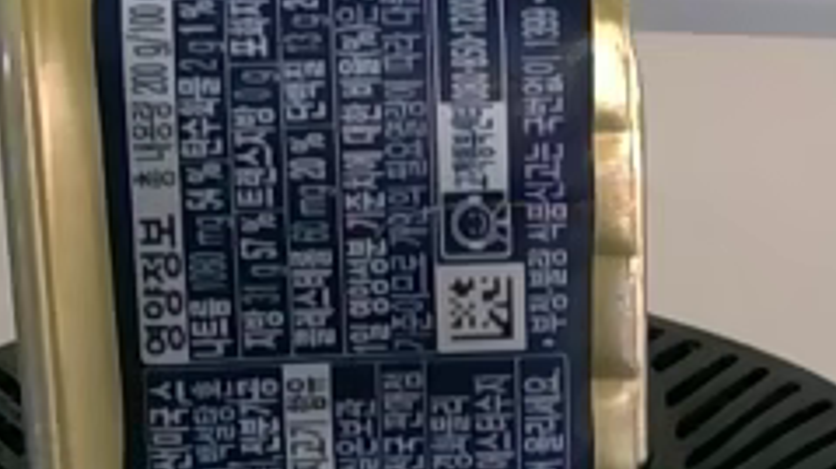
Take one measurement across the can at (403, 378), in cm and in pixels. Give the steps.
Physical span ≈ 4.6 cm
Endpoints: (30, 411), (640, 358)
Span in the image = √((640 - 30)² + (411 - 358)²) = 612 px
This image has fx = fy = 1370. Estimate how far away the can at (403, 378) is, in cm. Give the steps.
Distance from the camera = focal length × physical span / span in the image = 1370 × 4.6 / 612 = 10.3 cm
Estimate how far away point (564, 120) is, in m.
0.102
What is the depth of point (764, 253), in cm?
53.4
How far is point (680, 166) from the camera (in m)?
0.551
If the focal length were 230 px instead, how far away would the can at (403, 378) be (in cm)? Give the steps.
Distance from the camera = focal length × physical span / span in the image = 230 × 4.6 / 612 = 1.7 cm
